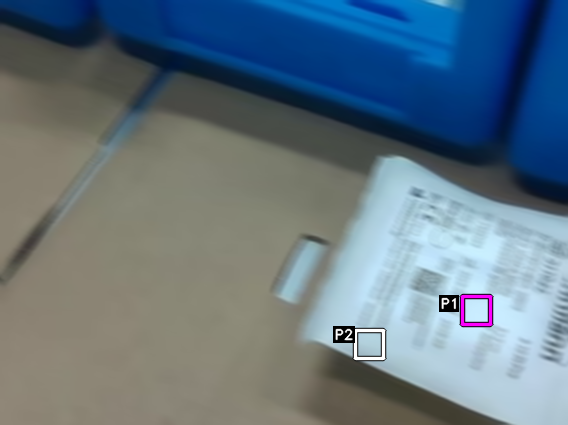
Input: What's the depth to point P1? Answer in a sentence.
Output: The range from the camera to point P1 is 31.6 cm.
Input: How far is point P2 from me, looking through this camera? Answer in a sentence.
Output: From the viewpoint of this photo, point P2 is 31.0 cm away.
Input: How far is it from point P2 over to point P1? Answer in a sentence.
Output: Point P2 and point P1 are 3.2 cm apart.
